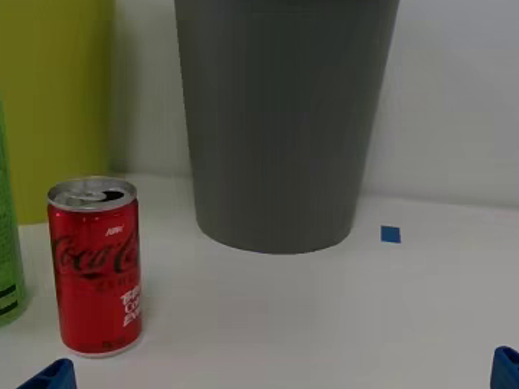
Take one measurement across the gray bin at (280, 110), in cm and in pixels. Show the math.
Actual span: about 16.2 cm
Edge pixels: (186, 112), (370, 124)
Span in the image = sqrt((370 - 186)^2 + (124 - 112)^2) = 184 px
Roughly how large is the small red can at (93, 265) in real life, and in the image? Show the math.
Actual span: about 11.2 cm
Edge pixels: (91, 177), (97, 354)
Span in the image = sqrt((97 - 91)^2 + (354 - 177)^2) = 177 px
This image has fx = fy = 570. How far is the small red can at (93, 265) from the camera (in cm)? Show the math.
Depth = focal length * actual span / span in the image = 570 * 11.2 / 177 = 36.1 cm
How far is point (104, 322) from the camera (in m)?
0.348
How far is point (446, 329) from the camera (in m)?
0.415
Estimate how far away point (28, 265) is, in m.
0.459
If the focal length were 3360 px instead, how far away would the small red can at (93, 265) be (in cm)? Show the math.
Depth = focal length * actual span / span in the image = 3360 * 11.2 / 177 = 212.6 cm
